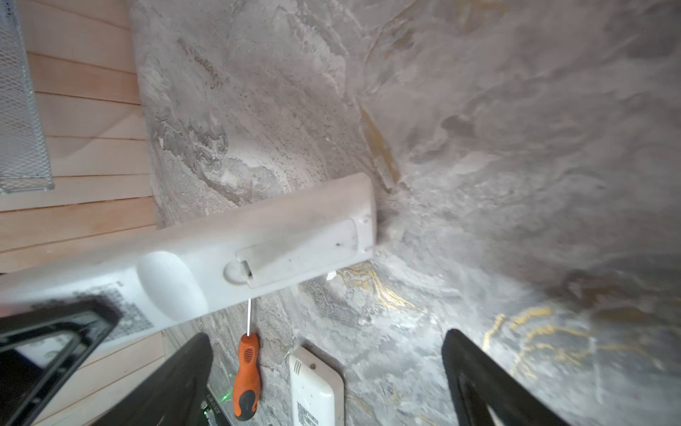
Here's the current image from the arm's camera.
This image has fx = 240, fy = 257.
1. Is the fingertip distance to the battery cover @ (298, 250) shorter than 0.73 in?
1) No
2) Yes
1)
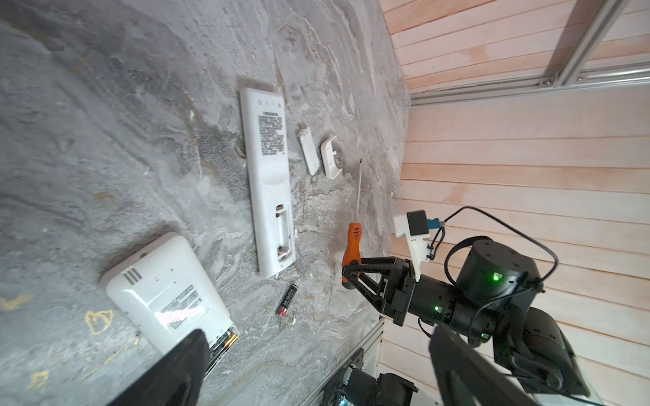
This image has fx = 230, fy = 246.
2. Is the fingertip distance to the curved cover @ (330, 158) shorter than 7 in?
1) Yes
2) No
2)
